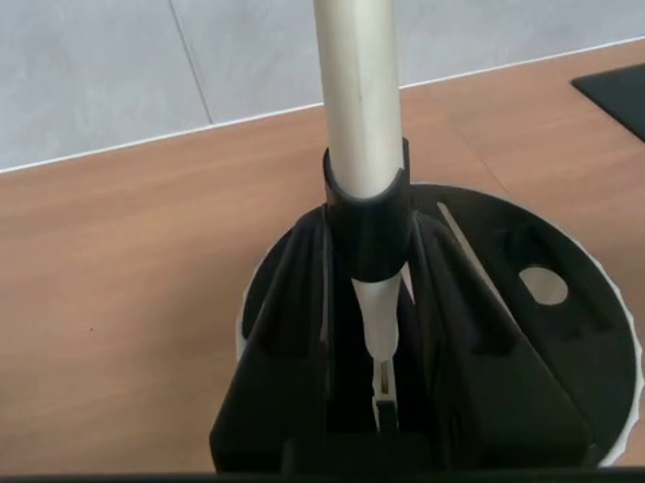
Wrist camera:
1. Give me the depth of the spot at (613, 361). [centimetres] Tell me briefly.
12.5 cm or so.
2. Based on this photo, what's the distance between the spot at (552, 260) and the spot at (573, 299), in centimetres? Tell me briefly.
Estimated: 1.4 cm.
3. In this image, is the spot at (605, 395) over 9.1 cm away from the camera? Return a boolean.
true
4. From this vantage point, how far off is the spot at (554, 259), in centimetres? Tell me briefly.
It's roughly 14.6 cm from the lens.
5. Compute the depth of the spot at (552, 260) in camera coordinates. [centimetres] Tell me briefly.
That's 14.6 cm.
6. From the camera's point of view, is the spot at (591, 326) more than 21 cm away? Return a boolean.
false
